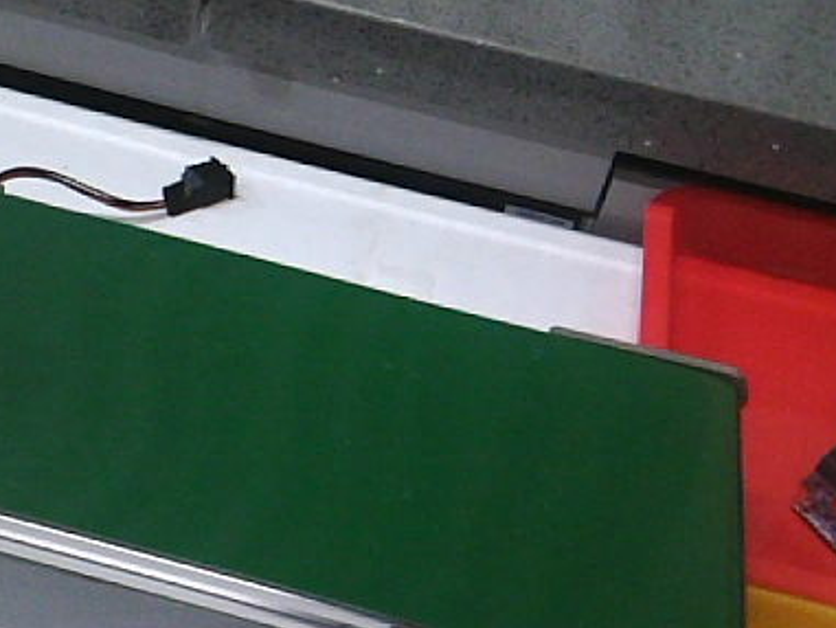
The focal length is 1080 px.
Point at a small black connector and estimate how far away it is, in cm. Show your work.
Location: (205, 185)
Edges: (162, 198), (233, 174)
Size in the image = √((233 - 162)² + (198 - 174)²) = 75 px
Actual size ≈ 4.0 cm
Distance from the camera = focal length · actual size / size in the image = 1080 · 4.0 / 75 = 57.6 cm
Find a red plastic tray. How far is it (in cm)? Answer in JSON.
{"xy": [804, 299], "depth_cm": 56.9}
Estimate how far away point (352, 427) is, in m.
0.380
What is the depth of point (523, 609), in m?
0.339
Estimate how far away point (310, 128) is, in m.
0.597
